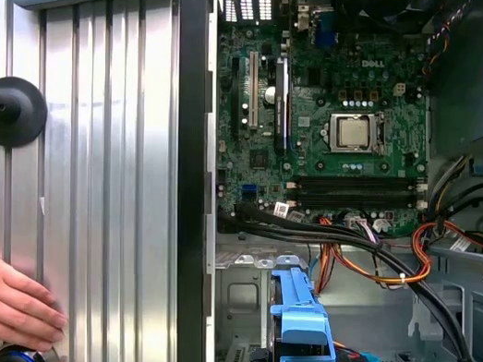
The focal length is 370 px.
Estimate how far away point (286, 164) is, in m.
0.421
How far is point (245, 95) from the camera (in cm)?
41.8
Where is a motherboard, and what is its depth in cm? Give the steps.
Location: (322, 108)
Edge pixels: (319, 215), (324, 12)
Size in pixels = sqrt((324 - 319)^2 + (215 - 12)^2) = 203 px
Actual size ≈ 22.3 cm
Distance = focal length * actual size / size in pixels = 370 * 22.3 / 203 = 40.6 cm
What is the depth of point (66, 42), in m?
0.437
